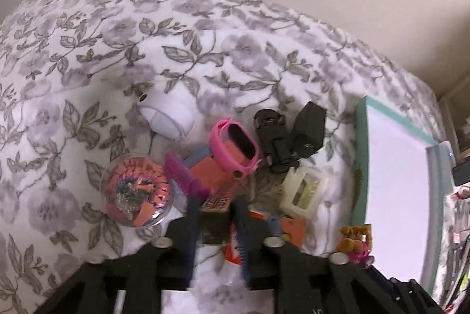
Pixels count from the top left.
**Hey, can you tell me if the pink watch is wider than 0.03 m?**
Yes

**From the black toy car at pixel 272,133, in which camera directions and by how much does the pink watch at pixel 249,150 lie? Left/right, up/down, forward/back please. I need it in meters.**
0.024 m left, 0.018 m down, 0.002 m forward

